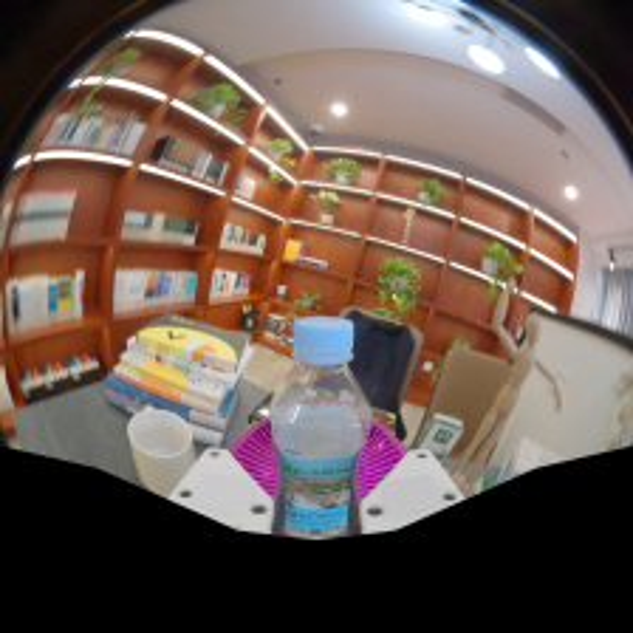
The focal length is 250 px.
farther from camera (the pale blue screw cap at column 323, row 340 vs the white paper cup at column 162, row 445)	The white paper cup
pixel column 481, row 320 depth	1.98 meters
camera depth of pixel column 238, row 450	0.09 meters
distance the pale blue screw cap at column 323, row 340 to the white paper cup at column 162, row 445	0.30 meters
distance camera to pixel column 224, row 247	1.86 meters
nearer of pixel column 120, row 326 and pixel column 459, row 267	Pixel column 120, row 326
